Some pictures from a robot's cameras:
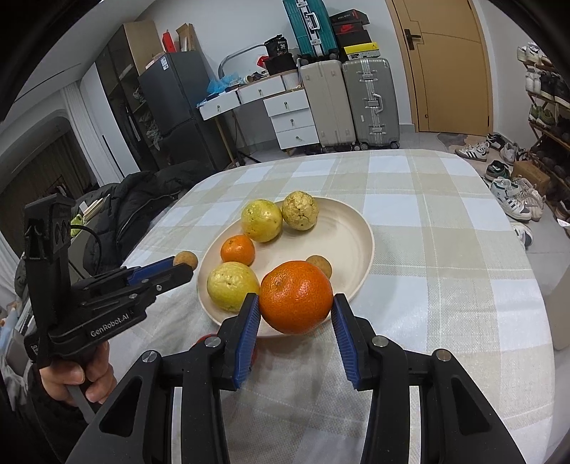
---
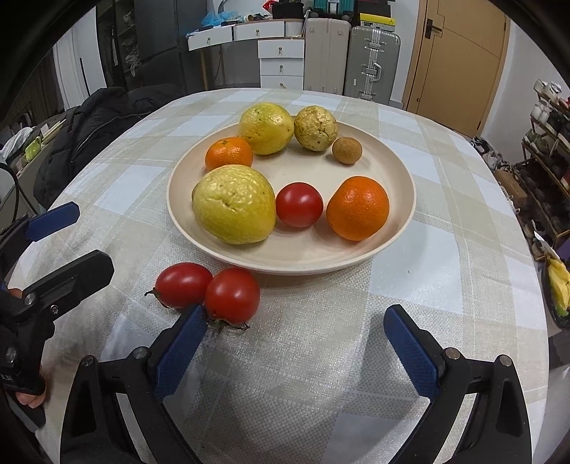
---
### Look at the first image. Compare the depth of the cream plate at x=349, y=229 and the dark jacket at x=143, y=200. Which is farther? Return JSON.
{"value": "dark jacket"}

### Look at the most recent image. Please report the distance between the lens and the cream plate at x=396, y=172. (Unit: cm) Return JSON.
{"value_cm": 18.2}

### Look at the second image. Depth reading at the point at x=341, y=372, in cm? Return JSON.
{"value_cm": 10.4}

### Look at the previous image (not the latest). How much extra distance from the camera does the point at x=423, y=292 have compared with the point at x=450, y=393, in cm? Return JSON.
{"value_cm": 13.6}

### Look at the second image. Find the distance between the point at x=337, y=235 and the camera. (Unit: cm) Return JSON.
{"value_cm": 15.6}

